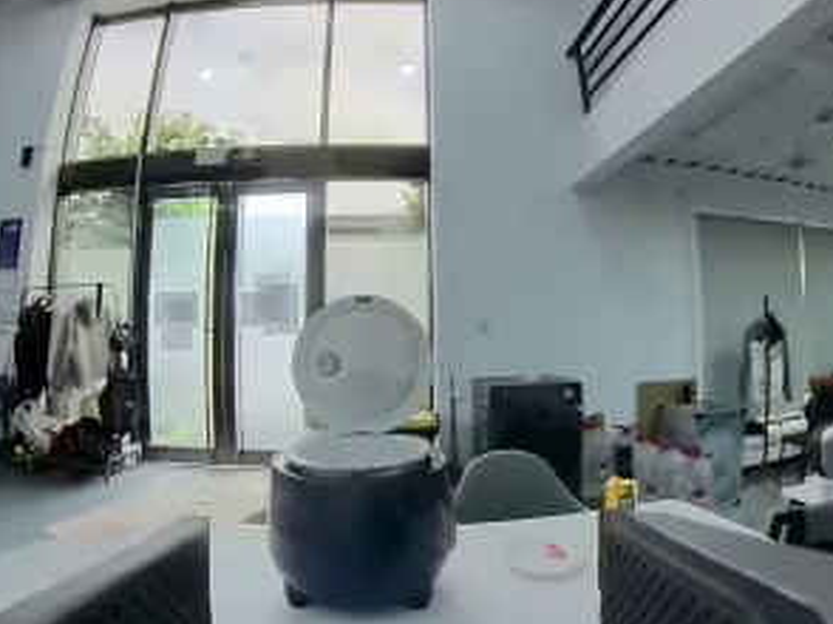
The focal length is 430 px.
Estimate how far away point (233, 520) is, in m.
2.422
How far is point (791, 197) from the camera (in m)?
3.910
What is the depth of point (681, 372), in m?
3.652
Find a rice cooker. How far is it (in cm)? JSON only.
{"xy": [358, 497], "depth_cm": 55.1}
